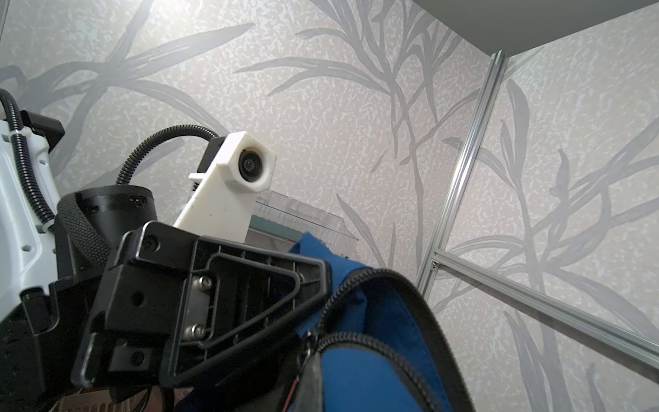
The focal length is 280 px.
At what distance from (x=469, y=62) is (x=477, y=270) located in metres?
0.530

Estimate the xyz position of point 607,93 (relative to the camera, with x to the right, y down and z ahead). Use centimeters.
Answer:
(53.8, -20.4, 55.5)

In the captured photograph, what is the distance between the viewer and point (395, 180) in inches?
29.66

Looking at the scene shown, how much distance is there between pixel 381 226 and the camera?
758 mm

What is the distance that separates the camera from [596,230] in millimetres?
509

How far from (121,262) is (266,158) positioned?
0.099m

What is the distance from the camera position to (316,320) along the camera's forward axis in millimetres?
108

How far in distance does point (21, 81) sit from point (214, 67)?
328 millimetres

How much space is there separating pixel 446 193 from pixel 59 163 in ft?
2.965

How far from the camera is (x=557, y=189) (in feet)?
1.918

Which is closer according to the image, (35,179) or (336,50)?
(35,179)

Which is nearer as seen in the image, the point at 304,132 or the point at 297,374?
the point at 297,374

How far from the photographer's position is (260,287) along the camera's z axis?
0.493ft

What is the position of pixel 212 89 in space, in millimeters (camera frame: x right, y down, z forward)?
(-247, -230, 583)

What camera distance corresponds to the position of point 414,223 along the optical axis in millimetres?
791

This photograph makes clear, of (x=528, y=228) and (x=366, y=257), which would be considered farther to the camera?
(x=366, y=257)

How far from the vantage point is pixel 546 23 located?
2.126ft

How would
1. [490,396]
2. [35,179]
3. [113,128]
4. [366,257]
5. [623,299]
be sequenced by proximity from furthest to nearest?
[366,257] > [490,396] > [113,128] > [623,299] > [35,179]

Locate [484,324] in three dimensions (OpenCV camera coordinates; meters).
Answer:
(0.353, 0.255, 0.637)

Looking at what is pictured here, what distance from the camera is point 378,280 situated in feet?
0.354

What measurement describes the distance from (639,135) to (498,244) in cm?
29.4

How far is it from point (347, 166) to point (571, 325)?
51.2 cm

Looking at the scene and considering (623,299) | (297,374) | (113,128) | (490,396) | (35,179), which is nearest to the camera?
(297,374)
